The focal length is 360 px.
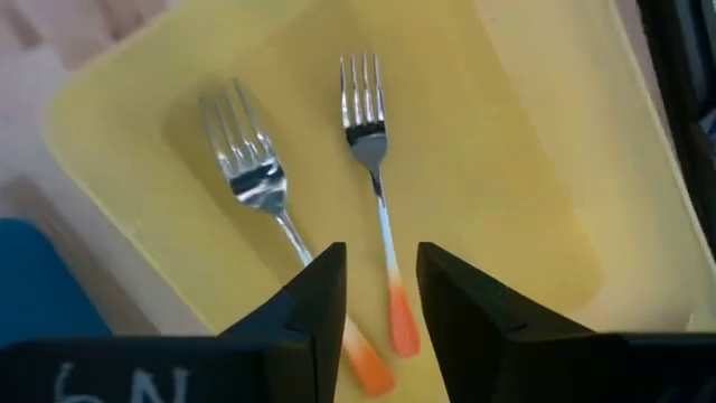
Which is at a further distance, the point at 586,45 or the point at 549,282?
the point at 549,282

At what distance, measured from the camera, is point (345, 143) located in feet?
0.63

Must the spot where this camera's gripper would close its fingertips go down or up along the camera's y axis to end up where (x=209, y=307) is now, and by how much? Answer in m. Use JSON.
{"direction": "down", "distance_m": 0.041}

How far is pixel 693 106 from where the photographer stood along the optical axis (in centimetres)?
19.7

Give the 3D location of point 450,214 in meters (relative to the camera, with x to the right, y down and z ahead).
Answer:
(0.054, 0.008, 0.208)

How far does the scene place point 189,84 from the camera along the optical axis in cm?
17.7

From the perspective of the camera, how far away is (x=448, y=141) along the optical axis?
0.20 meters

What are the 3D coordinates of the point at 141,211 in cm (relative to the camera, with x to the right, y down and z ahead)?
(-11.1, 0.5, 18.7)

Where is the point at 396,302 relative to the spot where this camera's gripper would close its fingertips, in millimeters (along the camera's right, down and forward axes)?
(13, 41, 104)

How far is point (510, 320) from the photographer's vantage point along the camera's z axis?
0.06 m

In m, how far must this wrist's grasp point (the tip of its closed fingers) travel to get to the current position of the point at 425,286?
0.01

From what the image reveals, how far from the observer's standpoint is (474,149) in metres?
0.20

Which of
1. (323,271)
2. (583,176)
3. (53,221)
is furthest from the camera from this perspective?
(583,176)

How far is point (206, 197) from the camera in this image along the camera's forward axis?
190 millimetres

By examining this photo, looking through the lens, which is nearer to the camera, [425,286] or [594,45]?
[425,286]

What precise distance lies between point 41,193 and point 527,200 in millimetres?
258

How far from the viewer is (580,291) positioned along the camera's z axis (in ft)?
0.75

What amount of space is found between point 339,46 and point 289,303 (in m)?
0.15

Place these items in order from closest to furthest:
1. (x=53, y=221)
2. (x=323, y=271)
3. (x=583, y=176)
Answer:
(x=323, y=271), (x=53, y=221), (x=583, y=176)

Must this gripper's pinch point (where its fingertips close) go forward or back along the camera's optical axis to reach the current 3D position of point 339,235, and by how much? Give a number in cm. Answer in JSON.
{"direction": "forward", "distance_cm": 9.3}

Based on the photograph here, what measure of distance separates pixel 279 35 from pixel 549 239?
191 mm

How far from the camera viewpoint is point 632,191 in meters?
0.22

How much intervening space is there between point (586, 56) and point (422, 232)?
0.433ft

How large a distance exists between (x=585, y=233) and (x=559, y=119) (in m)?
0.07

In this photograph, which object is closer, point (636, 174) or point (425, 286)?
point (425, 286)

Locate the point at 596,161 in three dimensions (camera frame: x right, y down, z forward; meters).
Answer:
(0.141, -0.023, 0.212)

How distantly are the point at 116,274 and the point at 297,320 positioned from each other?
0.18 metres
